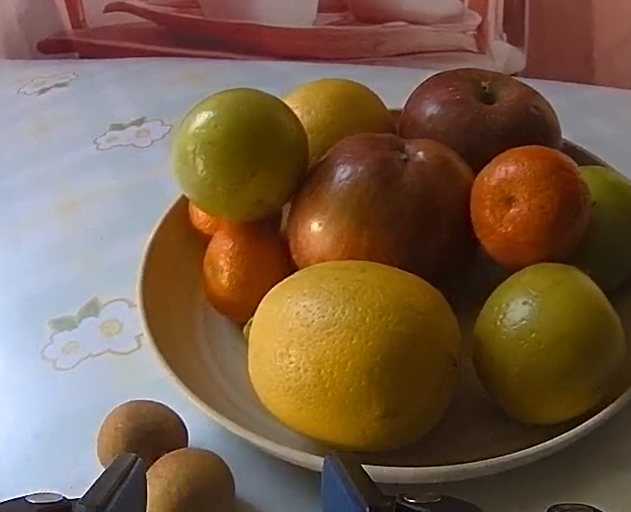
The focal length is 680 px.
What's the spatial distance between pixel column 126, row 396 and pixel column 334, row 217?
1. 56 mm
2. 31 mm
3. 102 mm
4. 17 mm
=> 3.
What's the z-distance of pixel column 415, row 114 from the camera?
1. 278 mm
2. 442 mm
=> 1.
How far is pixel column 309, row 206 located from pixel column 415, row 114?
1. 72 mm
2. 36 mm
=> 1.
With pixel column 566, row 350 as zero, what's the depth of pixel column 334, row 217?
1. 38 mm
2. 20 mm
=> 1.
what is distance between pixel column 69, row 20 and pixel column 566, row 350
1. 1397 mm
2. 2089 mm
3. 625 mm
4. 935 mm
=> 3.
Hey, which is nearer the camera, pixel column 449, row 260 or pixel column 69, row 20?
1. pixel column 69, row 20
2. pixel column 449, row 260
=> 2.
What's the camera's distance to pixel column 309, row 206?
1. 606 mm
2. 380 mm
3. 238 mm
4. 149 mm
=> 3.
